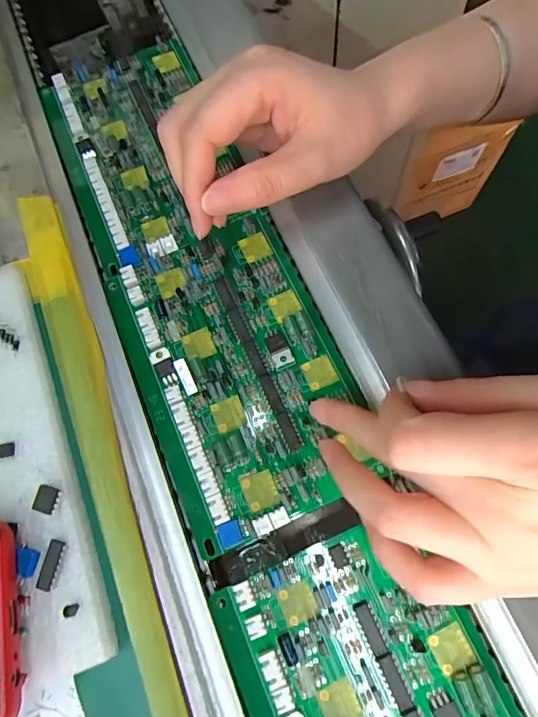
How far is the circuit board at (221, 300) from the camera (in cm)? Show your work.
Edges: (97, 44), (276, 532)
True size ≈ 29.0 cm
Size in pixels = √((276 - 97)² + (532 - 44)²) = 520 px
Focal length ≈ 440 px
Depth = focal length · true size / size in pixels = 440 · 29.0 / 520 = 24.5 cm
